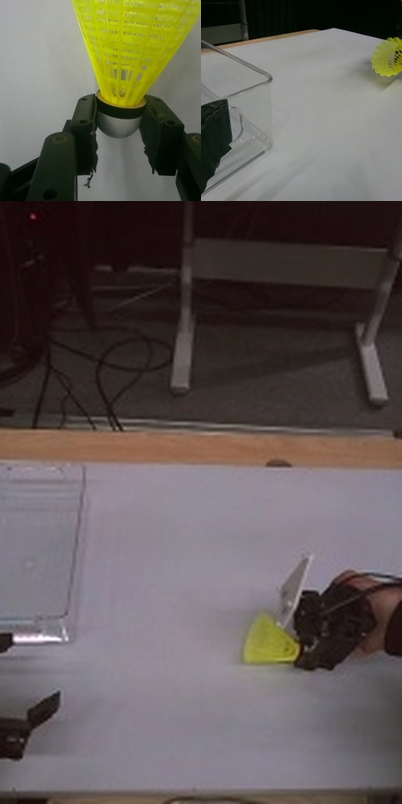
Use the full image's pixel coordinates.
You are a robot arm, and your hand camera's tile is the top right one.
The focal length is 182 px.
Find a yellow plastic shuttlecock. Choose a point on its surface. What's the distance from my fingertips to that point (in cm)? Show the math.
Where the fingertips would meet: at (319, 110), depth ≈ 11.2 cm
Yellow plastic shuttlecock: at (391, 57), depth ≈ 30.6 cm
Ahead = object depth − fingertip depth = 30.6 − 11.2 = 19.4 cm
Right of the fingertips ≈ 14.1 cm
Down from the fingertips ≈ -7.9 cm
Total distance = √(ahead² + right² + down²) = √(19.4² + 14.1² + (-7.9)²) = 25.3 cm
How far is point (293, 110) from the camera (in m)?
0.242
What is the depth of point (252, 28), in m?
1.505
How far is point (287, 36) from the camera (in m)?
0.589
